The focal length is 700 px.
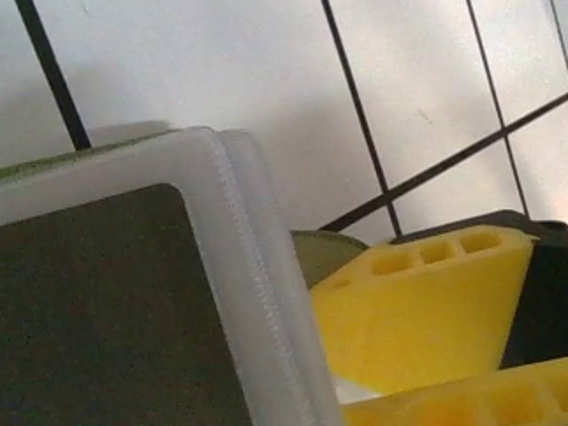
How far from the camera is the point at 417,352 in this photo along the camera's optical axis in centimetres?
17.0

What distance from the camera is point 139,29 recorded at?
0.563ft

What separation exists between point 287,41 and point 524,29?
17.8 centimetres

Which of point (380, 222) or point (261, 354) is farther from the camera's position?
point (380, 222)

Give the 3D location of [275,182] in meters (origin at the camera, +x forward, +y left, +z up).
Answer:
(0.195, 0.002, 0.008)

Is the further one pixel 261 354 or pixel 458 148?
pixel 458 148

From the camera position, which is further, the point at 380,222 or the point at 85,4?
the point at 380,222

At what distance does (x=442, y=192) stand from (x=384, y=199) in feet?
0.125

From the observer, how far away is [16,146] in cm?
14.6

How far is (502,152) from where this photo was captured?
298 mm

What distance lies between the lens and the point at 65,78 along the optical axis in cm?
15.6

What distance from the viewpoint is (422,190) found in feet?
0.812

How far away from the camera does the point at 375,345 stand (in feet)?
0.555

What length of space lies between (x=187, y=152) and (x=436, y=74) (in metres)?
0.184

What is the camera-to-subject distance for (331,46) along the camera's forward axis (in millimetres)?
223

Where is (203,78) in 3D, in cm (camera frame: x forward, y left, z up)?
(18.3, 2.0, 3.4)

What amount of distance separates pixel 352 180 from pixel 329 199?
0.013 m

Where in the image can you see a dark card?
(30, 356)
